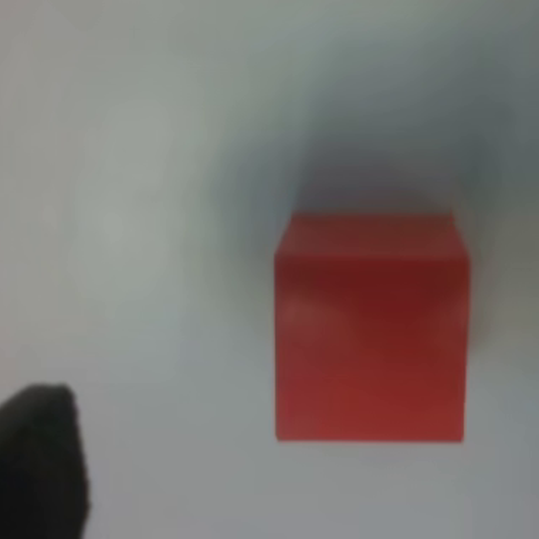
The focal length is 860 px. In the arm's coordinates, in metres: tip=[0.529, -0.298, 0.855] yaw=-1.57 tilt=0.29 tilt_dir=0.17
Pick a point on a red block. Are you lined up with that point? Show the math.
Red block: at (369, 287)
Going straight down, the gripper lands at: (378, 320)
Error right in the picture ≈ -0.001 m
Error up in the picture ≈ 0.007 m
Picture right, in the arm's axes = (cos(yaw), sin(yaw)) = (cos(-1.57), sin(-1.57)) = (0.001, -1.000)
Picture up, in the arm's axes = (-sin(yaw), cos(yaw)) = (1.000, 0.001)
Move = error right * picture right + error up * picture up = -0.001 * (0.001, -1.000) + 0.007 * (1.000, 0.001) = (0.007, 0.001) m
New position = tip + move = (0.529, -0.298) + (0.007, 0.001) = (0.536, -0.297) m
Length of the move = sqrt(0.007^2 + 0.001^2) = 0.007 m
Lined up (within 0.02 m)? 0.007 < 0.02, so yes
